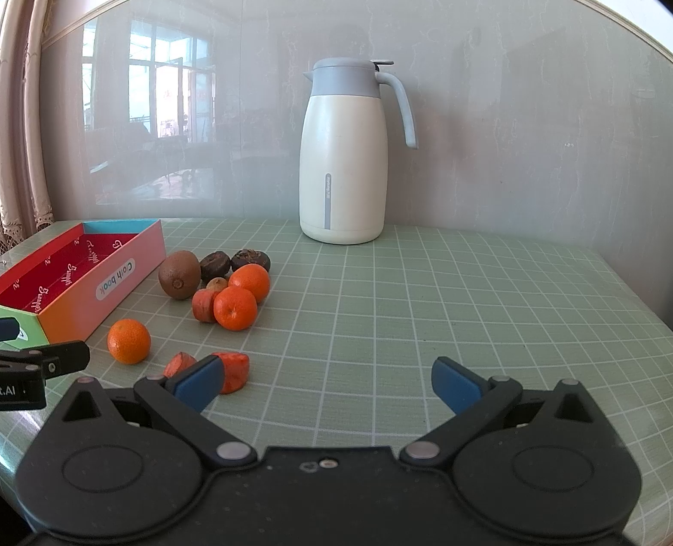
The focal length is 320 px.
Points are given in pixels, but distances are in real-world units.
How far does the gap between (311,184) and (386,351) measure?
26.5cm

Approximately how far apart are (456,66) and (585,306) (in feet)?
1.38

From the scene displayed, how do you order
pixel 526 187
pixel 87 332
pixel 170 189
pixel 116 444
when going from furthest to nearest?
pixel 170 189
pixel 526 187
pixel 87 332
pixel 116 444

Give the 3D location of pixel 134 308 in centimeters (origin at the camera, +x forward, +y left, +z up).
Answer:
(30.0, 22.0, -3.8)

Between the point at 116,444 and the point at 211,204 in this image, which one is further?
the point at 211,204

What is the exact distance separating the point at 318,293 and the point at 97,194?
0.66 m

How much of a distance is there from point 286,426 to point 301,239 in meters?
0.32

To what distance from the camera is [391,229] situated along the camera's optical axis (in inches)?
20.43

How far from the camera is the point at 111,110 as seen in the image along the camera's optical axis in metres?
0.52

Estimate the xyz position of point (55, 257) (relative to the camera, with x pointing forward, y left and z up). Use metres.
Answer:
(0.339, 0.415, 0.028)

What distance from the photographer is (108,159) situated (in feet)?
1.87

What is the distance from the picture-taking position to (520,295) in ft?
1.14

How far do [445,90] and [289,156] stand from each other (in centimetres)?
29.5

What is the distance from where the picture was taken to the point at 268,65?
46.8 cm

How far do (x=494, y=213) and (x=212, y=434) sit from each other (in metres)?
0.59

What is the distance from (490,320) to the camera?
303mm

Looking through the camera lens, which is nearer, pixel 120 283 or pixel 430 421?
pixel 430 421

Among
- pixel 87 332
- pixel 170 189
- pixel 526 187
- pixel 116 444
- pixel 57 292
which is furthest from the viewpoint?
pixel 170 189

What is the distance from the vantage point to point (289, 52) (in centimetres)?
45.4

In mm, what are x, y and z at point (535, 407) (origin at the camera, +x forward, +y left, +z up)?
(73, -57, -38)

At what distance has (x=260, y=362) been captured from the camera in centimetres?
24.5

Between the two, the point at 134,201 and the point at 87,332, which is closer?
the point at 87,332

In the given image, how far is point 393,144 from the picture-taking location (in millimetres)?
508
